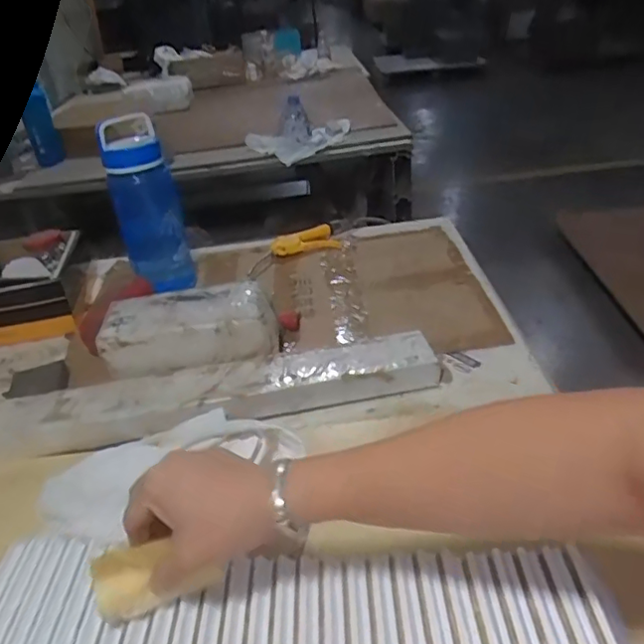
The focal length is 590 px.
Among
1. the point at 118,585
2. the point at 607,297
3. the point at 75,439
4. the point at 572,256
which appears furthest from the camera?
the point at 572,256

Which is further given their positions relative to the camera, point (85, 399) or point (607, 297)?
point (607, 297)

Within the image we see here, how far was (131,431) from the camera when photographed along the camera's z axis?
676 millimetres

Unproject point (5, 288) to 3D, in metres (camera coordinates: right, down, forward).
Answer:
(-0.475, -0.050, 0.879)

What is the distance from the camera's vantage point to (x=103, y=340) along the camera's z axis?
723mm

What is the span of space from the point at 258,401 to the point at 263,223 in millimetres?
1516

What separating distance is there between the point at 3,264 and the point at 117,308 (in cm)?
39.4

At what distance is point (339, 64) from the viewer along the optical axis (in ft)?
8.318

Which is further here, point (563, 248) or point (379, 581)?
point (563, 248)

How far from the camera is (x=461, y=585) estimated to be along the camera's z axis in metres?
0.411

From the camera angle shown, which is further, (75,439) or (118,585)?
(75,439)

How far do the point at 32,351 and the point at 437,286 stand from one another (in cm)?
63.4

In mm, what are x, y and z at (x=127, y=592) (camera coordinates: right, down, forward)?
(-132, 184, 398)

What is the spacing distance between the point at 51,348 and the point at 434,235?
0.675 m

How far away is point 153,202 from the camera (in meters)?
0.934

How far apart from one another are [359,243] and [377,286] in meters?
0.185

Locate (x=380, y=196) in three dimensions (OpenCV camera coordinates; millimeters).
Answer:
(172, -372, 1729)

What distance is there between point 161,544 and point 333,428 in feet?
0.893

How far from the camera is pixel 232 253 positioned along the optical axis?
1.110 m

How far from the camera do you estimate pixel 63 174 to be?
5.864 feet

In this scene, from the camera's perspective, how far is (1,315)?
895mm

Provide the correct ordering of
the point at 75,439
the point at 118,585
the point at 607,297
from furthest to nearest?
the point at 607,297
the point at 75,439
the point at 118,585

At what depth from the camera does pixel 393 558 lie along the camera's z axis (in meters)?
0.434
